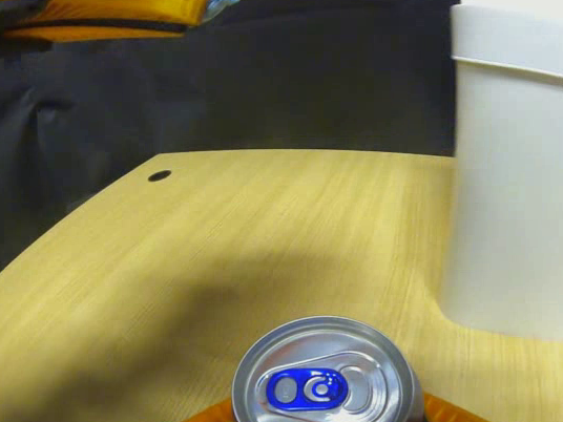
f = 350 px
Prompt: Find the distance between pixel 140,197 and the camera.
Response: 24.6 inches.

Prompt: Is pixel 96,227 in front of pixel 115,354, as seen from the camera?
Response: No.

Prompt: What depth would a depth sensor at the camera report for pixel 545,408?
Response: 5.7 inches.

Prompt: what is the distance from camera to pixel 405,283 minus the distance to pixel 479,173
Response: 4.7 inches.

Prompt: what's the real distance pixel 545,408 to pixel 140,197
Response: 27.5 inches.

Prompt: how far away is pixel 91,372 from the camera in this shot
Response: 10.4 inches.

